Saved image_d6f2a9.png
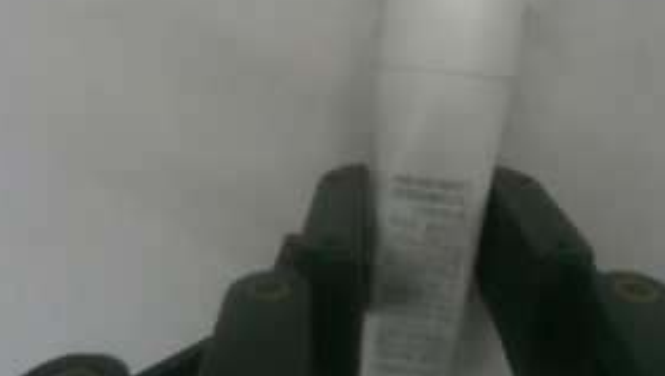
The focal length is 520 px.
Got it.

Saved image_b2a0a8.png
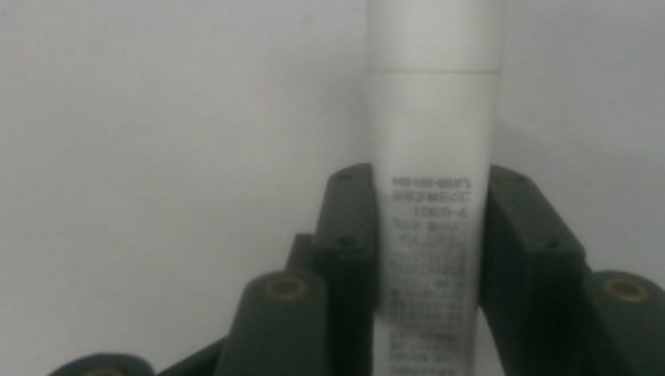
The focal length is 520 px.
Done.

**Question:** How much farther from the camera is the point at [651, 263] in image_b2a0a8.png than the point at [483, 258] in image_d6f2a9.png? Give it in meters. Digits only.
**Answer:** 0.04

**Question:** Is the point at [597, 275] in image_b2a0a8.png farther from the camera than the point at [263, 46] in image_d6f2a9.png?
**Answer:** no

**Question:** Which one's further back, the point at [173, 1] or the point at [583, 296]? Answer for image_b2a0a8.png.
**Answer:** point at [173, 1]

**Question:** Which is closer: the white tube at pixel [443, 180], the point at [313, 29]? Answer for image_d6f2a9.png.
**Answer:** white tube at pixel [443, 180]

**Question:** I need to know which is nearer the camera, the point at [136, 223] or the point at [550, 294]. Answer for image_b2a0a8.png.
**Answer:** point at [550, 294]

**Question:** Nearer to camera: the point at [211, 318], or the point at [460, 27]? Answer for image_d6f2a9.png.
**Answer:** point at [460, 27]

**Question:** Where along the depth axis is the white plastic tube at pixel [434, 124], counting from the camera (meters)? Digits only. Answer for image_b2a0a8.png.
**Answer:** 0.08

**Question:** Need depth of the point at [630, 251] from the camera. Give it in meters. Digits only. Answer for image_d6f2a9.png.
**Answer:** 0.10

